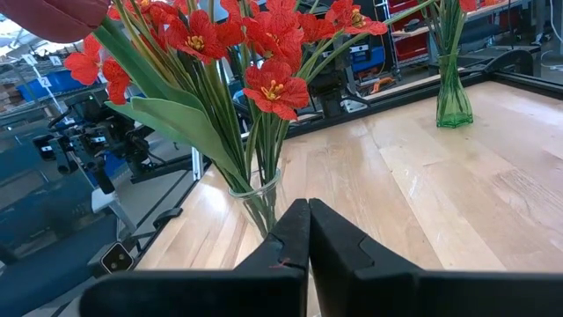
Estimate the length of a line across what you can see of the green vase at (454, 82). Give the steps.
True size ≈ 12.4 cm
Edges: (454, 55), (454, 127)
Size in pixels = 127 - 55 = 72 px
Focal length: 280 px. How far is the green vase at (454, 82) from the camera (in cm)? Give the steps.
Depth = focal length × true size / size in pixels = 280 × 12.4 / 72 = 48.2 cm
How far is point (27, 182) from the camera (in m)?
2.325
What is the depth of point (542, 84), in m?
0.519
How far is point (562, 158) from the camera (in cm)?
34.7
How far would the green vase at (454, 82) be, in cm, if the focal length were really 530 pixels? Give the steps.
Depth = focal length × true size / size in pixels = 530 × 12.4 / 72 = 91.3 cm
